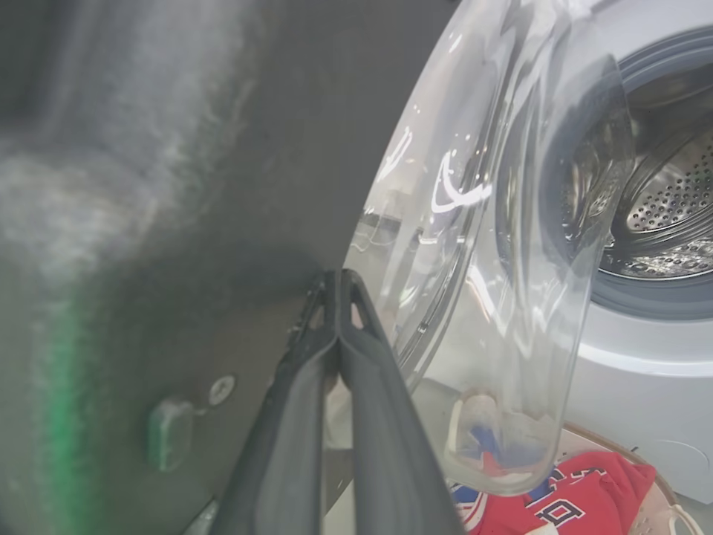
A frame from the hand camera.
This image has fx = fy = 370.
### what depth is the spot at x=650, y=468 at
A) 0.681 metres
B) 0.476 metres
B)

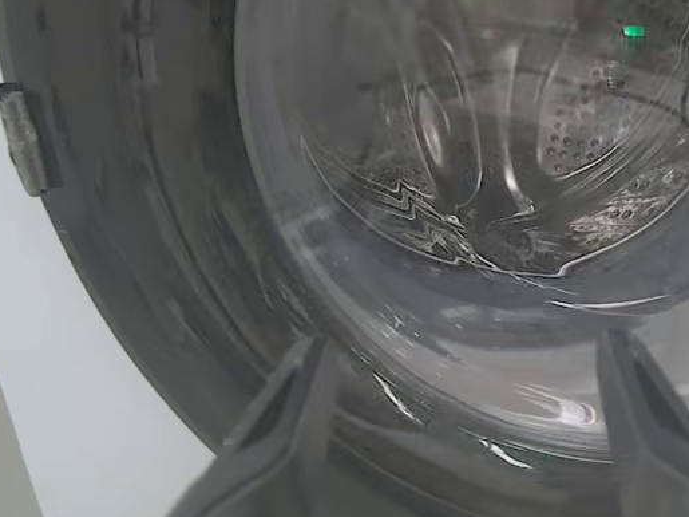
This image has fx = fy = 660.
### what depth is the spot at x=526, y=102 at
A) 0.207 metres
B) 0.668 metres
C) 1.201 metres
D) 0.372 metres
D)

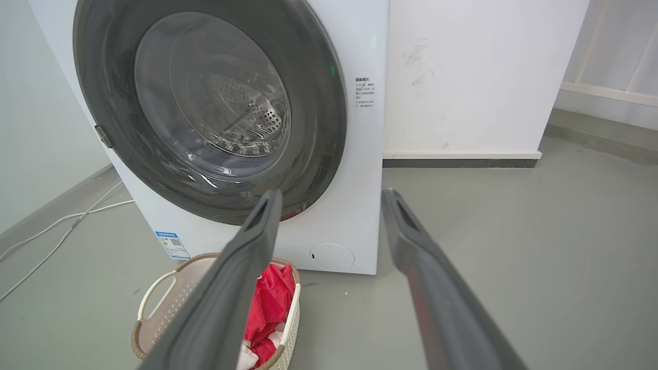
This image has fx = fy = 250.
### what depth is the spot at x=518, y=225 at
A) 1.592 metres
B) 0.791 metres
B)

